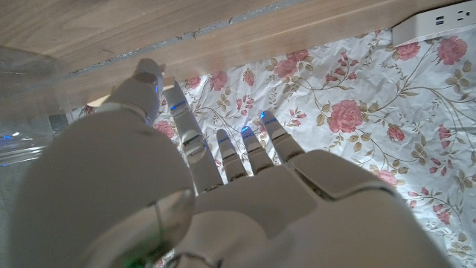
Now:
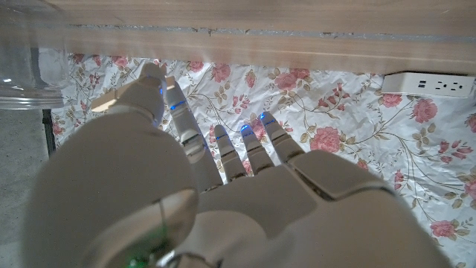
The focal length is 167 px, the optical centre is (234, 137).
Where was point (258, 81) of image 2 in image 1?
[257, 77]
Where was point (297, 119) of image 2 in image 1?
[307, 102]
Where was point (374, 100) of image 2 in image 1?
[388, 58]
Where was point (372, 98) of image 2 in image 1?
[384, 56]
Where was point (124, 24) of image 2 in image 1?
[114, 56]
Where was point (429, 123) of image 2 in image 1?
[462, 62]
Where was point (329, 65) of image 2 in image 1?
[326, 37]
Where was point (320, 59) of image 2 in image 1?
[316, 31]
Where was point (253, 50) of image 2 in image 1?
[244, 44]
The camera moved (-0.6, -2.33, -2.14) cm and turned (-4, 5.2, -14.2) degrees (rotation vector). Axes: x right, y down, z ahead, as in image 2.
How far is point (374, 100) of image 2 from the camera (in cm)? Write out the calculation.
Same point in image 1: (388, 58)
Lens distortion: small, but non-square pixels can throw off triangulation
Depth ~ 47.2 cm
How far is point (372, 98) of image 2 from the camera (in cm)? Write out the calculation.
Same point in image 1: (384, 56)
Lens distortion: small, but non-square pixels can throw off triangulation
Depth ~ 47.2 cm
